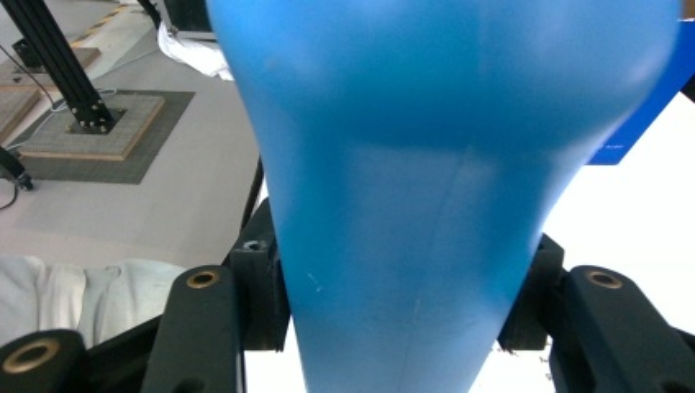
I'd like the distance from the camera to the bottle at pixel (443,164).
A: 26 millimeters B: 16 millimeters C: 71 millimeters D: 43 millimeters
D: 43 millimeters
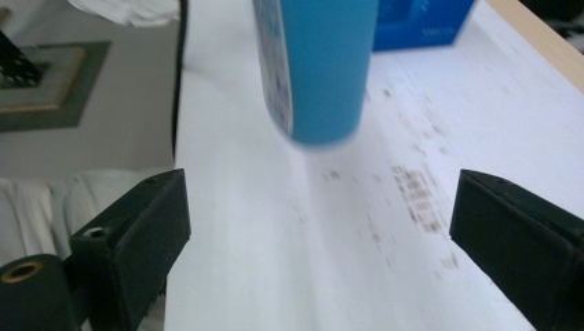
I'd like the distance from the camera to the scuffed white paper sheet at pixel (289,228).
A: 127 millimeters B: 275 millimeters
B: 275 millimeters
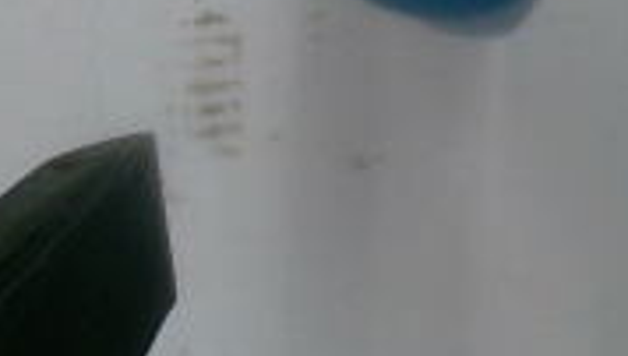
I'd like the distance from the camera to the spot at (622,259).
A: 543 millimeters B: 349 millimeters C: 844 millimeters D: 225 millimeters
B: 349 millimeters
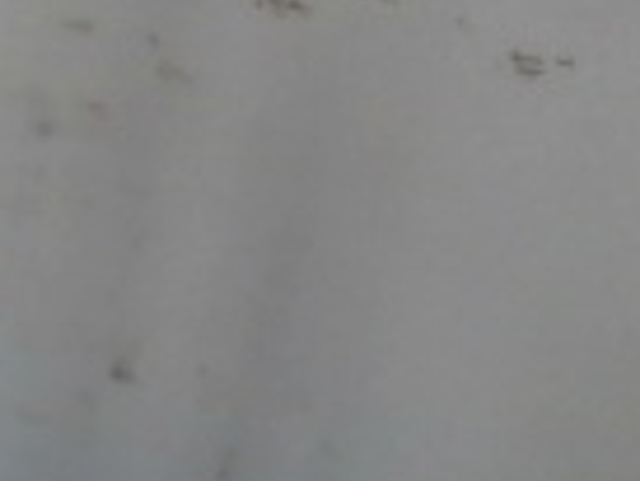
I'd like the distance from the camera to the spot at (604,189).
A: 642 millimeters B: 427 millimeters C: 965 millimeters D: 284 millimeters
D: 284 millimeters
